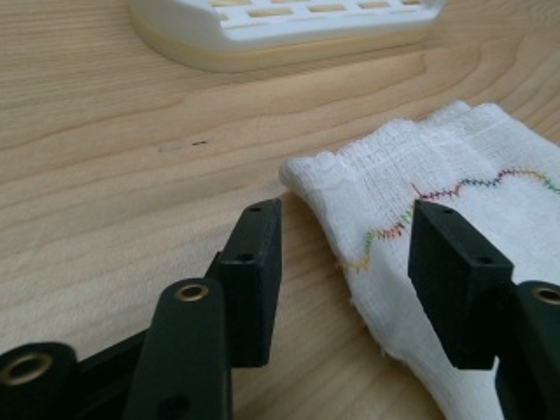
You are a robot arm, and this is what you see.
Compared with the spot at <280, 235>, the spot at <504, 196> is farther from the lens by 4.2 cm.
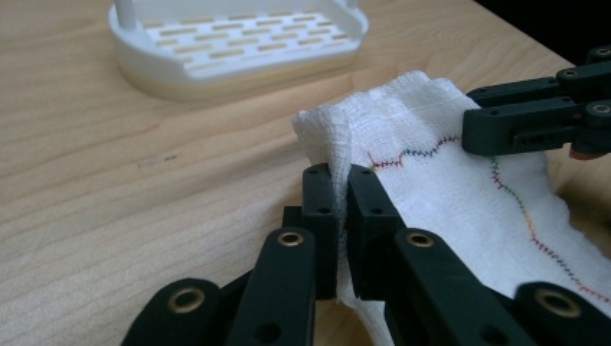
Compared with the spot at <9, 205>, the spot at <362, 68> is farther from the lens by 12.2 cm.
